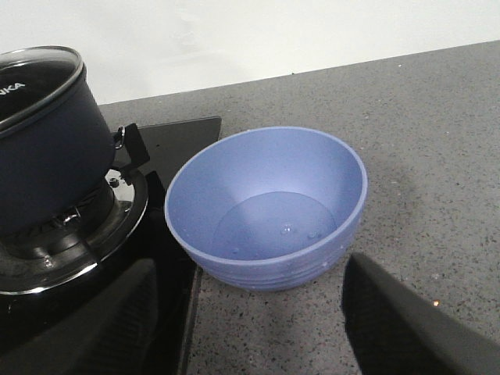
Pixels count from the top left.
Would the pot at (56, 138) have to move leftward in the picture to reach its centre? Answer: No
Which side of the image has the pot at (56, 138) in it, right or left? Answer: Left
